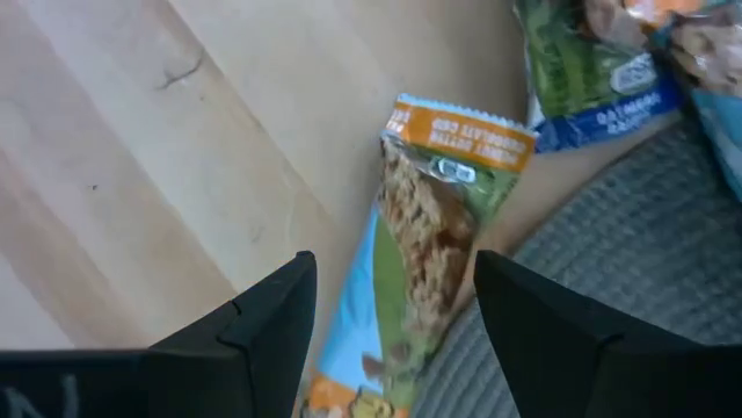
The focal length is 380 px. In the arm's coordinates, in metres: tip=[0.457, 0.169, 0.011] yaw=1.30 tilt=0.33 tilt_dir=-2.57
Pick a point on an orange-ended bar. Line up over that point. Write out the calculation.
Orange-ended bar: pixel (435, 221)
Going straight down, the gripper lands at: (406, 272)
Gap right in the picture ≈ 0.008 m
Gap up in the picture ≈ 0.016 m
Picture right, in the arm's axes = (cos(yaw), sin(yaw)) = (cos(1.30), sin(1.30)) = (0.267, 0.964)
Picture up, in the arm's axes = (-sin(yaw), cos(yaw)) = (-0.964, 0.267)
Move = gap right × picture right + gap up × picture up = 0.008 × (0.267, 0.964) + 0.016 × (-0.964, 0.267) = (-0.013, 0.012) m
New position = tip + move = (0.457, 0.169) + (-0.013, 0.012) = (0.444, 0.181) m
Distance to move = √((-0.013)² + 0.012²) = 0.018 m
Lined up before the move (within 0.02 m)? 0.018 < 0.02, so yes
